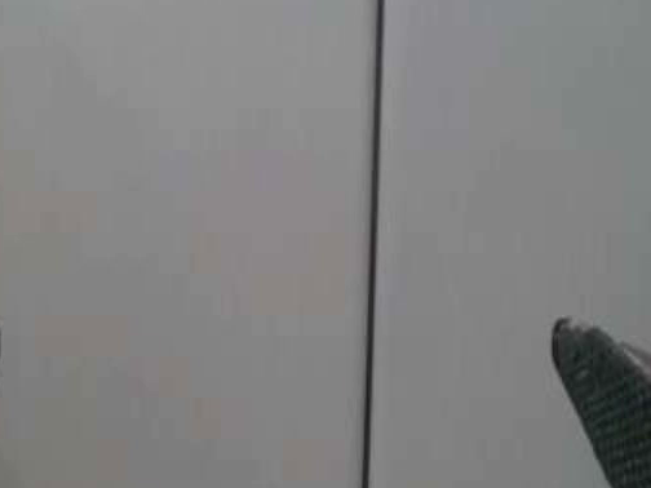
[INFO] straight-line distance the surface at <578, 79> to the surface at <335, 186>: 0.257 m.
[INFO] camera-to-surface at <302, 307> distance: 0.698 m.
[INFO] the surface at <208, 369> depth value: 0.694 m.
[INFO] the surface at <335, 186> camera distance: 0.702 m.
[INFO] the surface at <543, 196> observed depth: 0.704 m.
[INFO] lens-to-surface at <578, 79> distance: 0.707 m.
